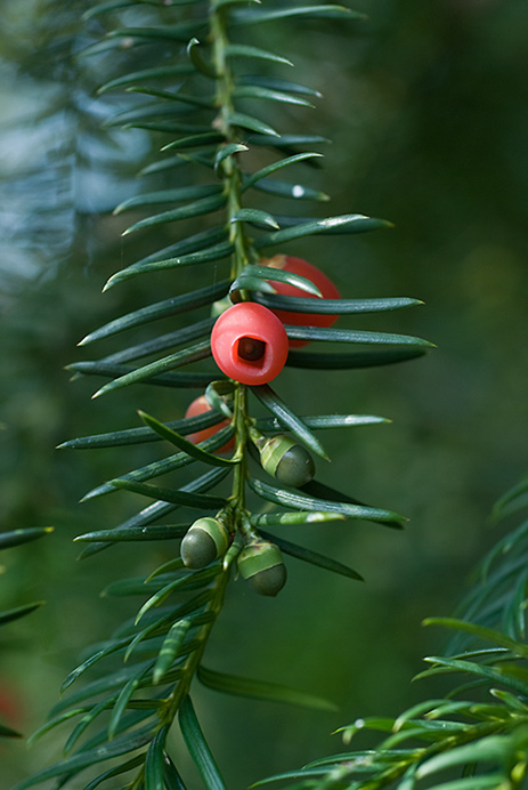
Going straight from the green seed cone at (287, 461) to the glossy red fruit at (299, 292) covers 1 inch.
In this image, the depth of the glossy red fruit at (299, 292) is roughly 6 inches.
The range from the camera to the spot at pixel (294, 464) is 5 inches.
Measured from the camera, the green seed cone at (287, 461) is 5 inches away.
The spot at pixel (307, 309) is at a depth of 5 inches.
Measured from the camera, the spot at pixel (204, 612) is 5 inches away.
